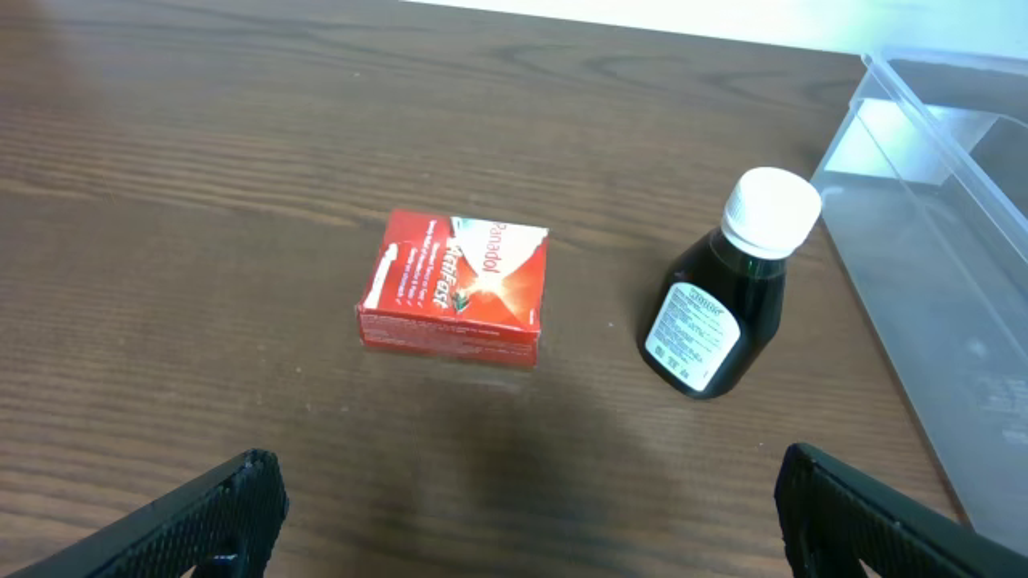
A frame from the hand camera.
### If each were laid down on its own shelf, which would need the shorter shelf, the white cap at pixel 773,209 or the red box at pixel 452,304?
the white cap

### Which one would be too big for the other's tight-fitting case, the red box at pixel 452,304 or the white cap at pixel 773,209?
the red box

### If this photo were printed as a transparency, would the white cap at pixel 773,209 appear on the right or left when viewed face-up?
right

